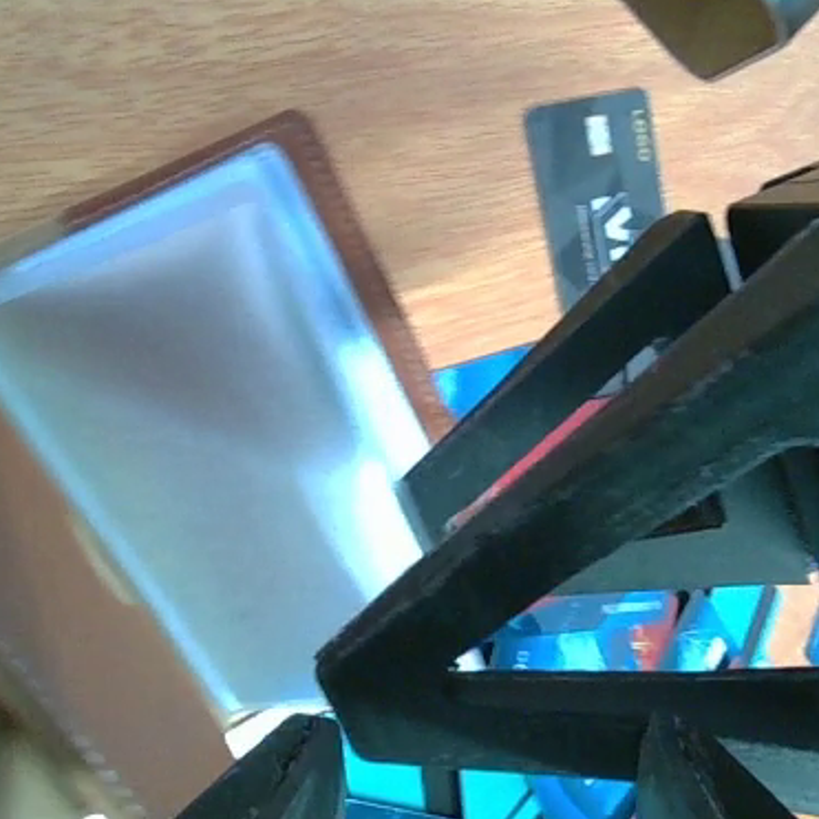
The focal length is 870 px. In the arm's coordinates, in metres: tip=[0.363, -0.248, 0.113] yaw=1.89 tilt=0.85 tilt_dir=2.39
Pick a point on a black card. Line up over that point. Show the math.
Black card: pixel (592, 142)
Going straight down, the gripper lands at: (459, 746)
Offset right in the picture ≈ 0.134 m
Offset up in the picture ≈ 0.110 m
Picture right, in the arm's axes = (cos(yaw), sin(yaw)) = (cos(1.89), sin(1.89)) = (-0.314, 0.949)
Picture up, in the arm's axes = (-sin(yaw), cos(yaw)) = (-0.949, -0.314)
Move = offset right × picture right + offset up × picture up = 0.134 × (-0.314, 0.949) + 0.110 × (-0.949, -0.314) = (-0.146, 0.093) m
Target = tip + move = (0.363, -0.248) + (-0.146, 0.093) = (0.217, -0.155) m
Length of the move = √((-0.146)² + 0.093²) = 0.173 m
Lined up before the move (within 0.02 m)? 0.173 ≥ 0.02, so no
